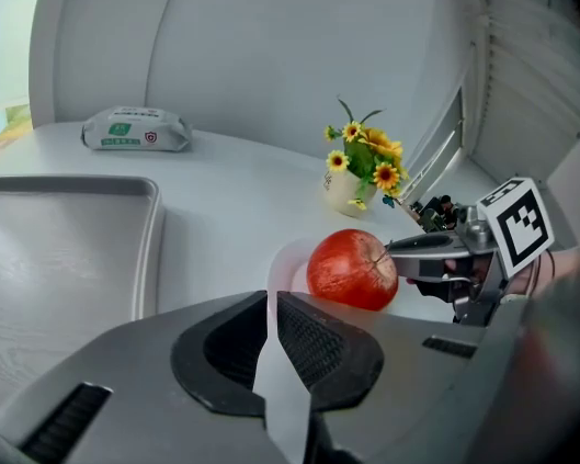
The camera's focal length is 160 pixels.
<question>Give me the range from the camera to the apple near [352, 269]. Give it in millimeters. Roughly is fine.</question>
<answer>110</answer>
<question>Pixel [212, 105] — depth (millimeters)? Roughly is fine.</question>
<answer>371</answer>
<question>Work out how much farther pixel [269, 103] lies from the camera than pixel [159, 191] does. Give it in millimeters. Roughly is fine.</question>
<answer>326</answer>
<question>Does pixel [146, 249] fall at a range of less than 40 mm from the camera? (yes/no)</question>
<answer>no</answer>
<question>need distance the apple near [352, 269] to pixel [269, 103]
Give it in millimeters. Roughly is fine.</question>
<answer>571</answer>
